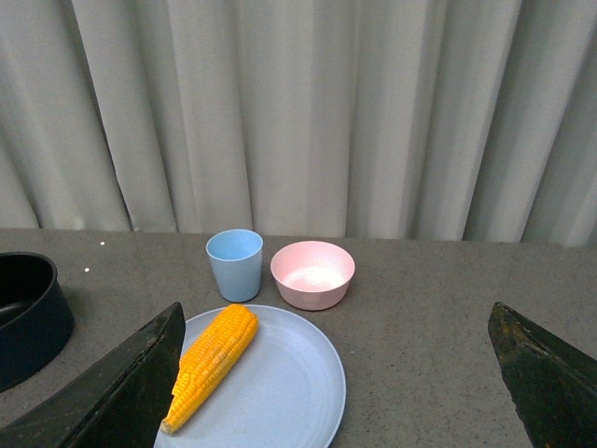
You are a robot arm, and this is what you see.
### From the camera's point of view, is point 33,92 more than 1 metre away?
No.

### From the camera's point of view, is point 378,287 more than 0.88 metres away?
No.

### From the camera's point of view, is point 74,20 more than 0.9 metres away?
No.

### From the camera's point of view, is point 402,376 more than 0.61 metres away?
No.

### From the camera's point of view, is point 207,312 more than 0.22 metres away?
Yes.

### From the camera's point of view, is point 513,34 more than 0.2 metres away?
Yes.

